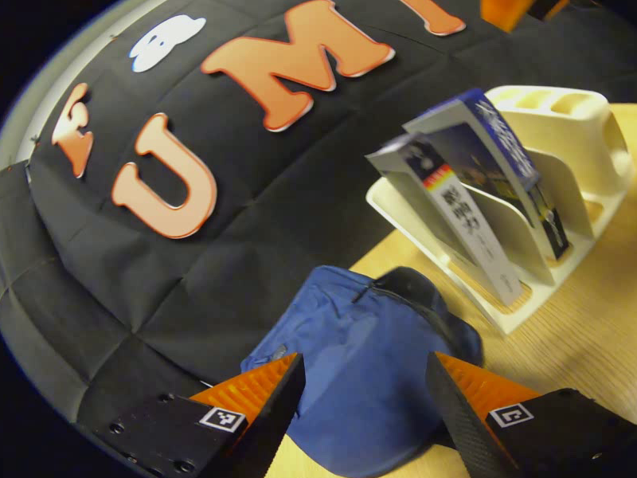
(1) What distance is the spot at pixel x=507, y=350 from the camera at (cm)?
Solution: approx. 19.9 centimetres
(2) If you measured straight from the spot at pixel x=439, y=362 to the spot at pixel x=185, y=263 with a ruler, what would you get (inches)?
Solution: approx. 28.6 inches
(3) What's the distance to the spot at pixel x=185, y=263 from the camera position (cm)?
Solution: approx. 67.5 centimetres
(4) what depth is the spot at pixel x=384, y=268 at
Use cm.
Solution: approx. 57.0 centimetres
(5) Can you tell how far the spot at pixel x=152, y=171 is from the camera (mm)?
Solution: approx. 561 millimetres
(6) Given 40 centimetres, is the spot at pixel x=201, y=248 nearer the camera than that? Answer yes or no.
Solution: no
